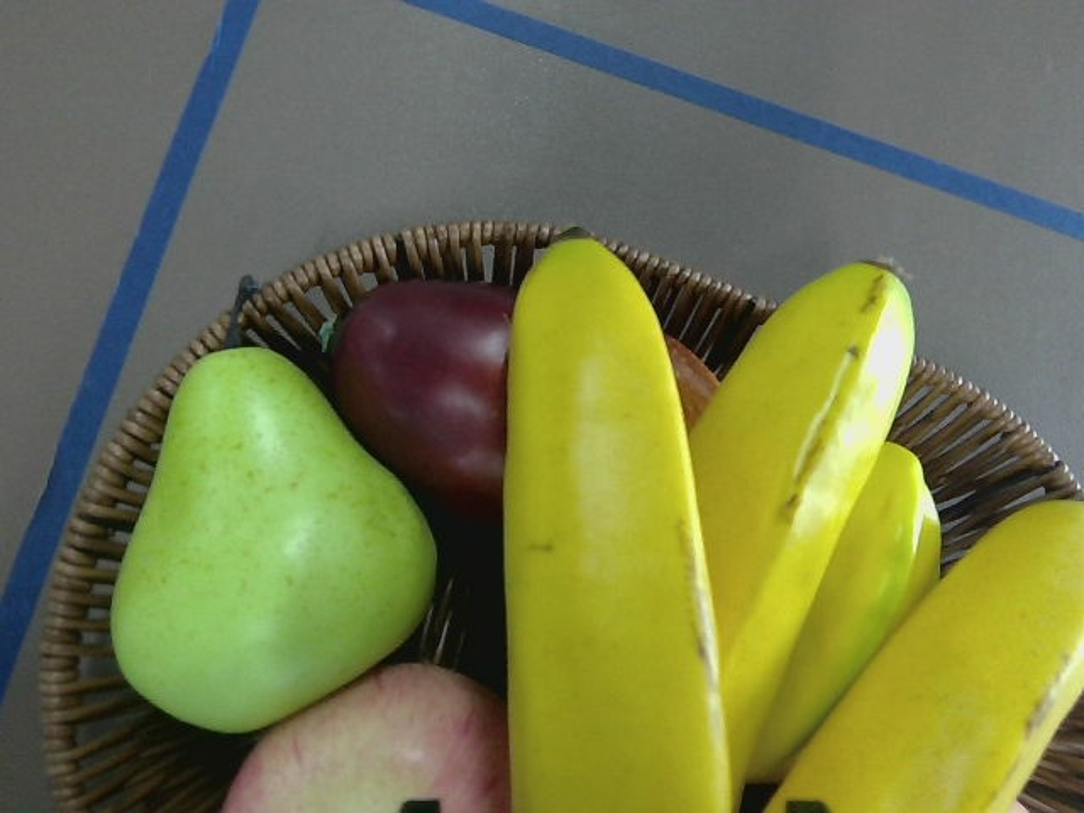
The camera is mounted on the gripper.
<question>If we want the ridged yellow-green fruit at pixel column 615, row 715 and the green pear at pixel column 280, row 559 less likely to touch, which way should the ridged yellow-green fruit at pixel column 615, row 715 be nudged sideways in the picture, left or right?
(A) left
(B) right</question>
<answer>B</answer>
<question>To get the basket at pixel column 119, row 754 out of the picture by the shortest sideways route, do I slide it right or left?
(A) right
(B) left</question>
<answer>B</answer>
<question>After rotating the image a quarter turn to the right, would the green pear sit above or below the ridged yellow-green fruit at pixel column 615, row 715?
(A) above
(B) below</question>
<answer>A</answer>
